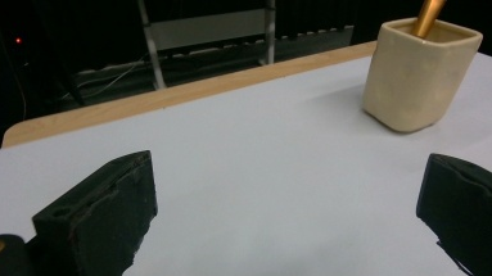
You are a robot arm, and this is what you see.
Drag the cream square cup horizontally toward the nearest side edge of the frame. Which of its sides is at the front, right or left? Return JSON.
Answer:
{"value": "right"}
In a Cartesian frame with y pointing up over the image, would subtracting the y of the gold ferrule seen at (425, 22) from the y of the cream square cup give a negative or positive number? Return JSON.
Answer:
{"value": "negative"}
Would a gripper entering from the right border of the photo reach the gold ferrule sooner than one entering from the left border? Return JSON.
Answer:
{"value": "yes"}
